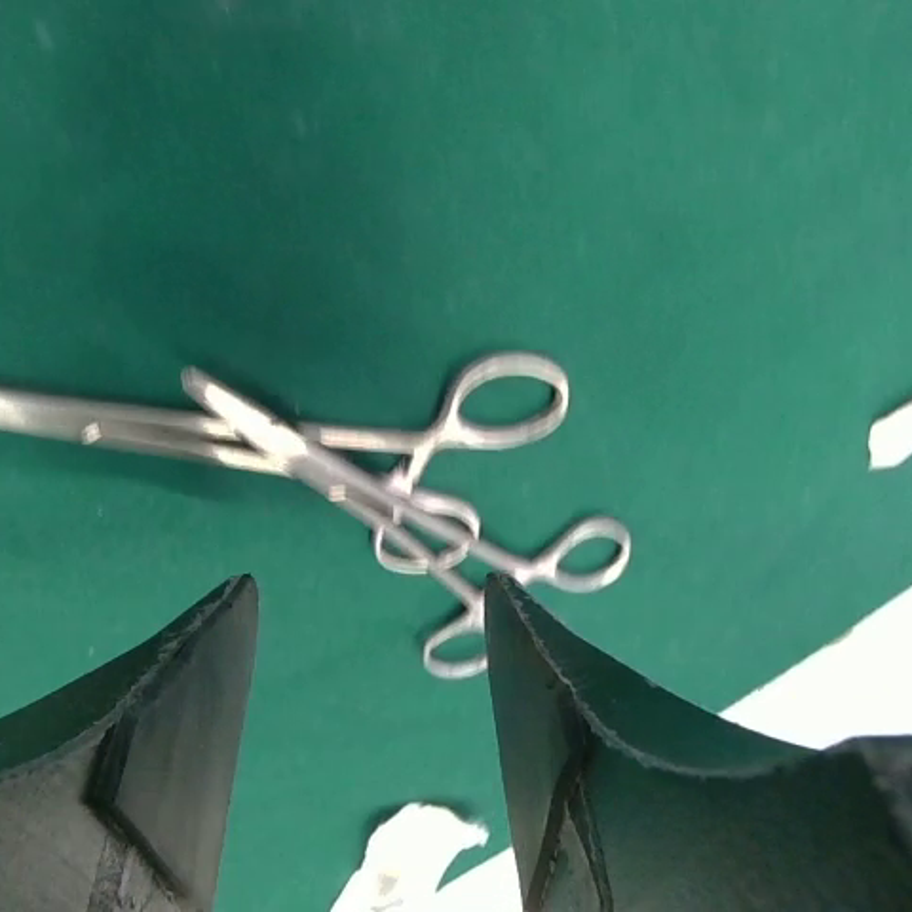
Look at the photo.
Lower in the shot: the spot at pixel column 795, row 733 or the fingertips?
the spot at pixel column 795, row 733

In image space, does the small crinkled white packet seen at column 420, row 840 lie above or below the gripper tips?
below

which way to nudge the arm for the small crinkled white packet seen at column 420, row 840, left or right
right

